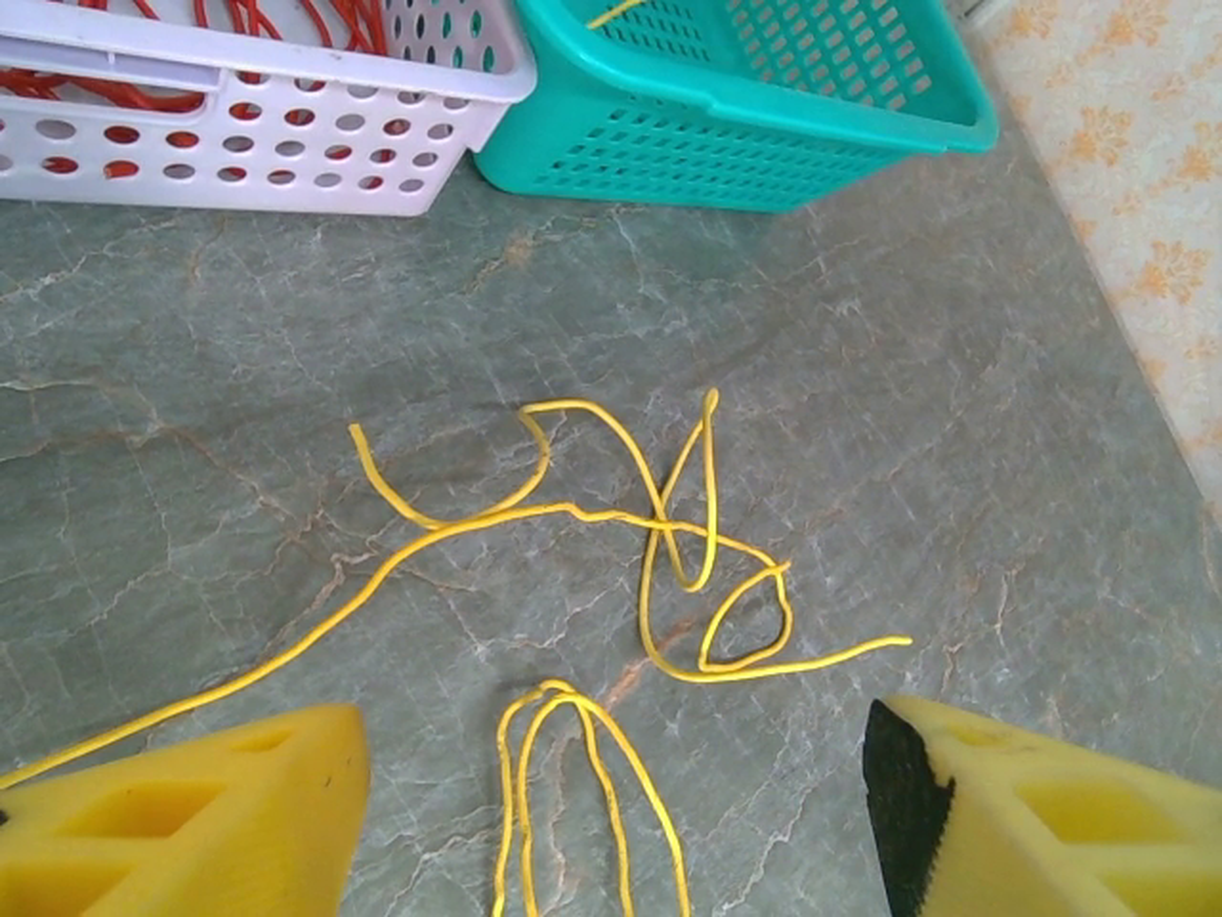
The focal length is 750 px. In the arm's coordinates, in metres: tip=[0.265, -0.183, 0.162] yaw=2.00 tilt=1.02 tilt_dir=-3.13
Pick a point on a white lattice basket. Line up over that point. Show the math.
White lattice basket: pixel (316, 128)
Spot straight below the gripper: (326, 780)
Gap right in the picture ≈ -0.041 m
Gap up in the picture ≈ 0.176 m
Picture right, in the arm's axes = (cos(yaw), sin(yaw)) = (cos(2.00), sin(2.00)) = (-0.416, 0.909)
Picture up, in the arm's axes = (-sin(yaw), cos(yaw)) = (-0.909, -0.416)
Move = gap right × picture right + gap up × picture up = -0.041 × (-0.416, 0.909) + 0.176 × (-0.909, -0.416) = (-0.143, -0.110) m
Goal = tip + move = (0.265, -0.183) + (-0.143, -0.110) = (0.122, -0.293) m
Length of the move = √((-0.143)² + (-0.110)²) = 0.180 m
Lined up already (within 0.02 m)? 0.180 ≥ 0.02, so no
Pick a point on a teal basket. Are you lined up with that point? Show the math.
Teal basket: pixel (707, 104)
Spot straight below the gripper: (326, 780)
Gap right in the picture ≈ 0.064 m
Gap up in the picture ≈ 0.196 m
Picture right, in the arm's axes = (cos(yaw), sin(yaw)) = (cos(2.00), sin(2.00)) = (-0.416, 0.909)
Picture up, in the arm's axes = (-sin(yaw), cos(yaw)) = (-0.909, -0.416)
Move = gap right × picture right + gap up × picture up = 0.064 × (-0.416, 0.909) + 0.196 × (-0.909, -0.416) = (-0.205, -0.023) m
Goal = tip + move = (0.265, -0.183) + (-0.205, -0.023) = (0.060, -0.206) m
Length of the move = √((-0.205)² + (-0.023)²) = 0.206 m
Lined up (within 0.02 m)? 0.206 ≥ 0.02, so no
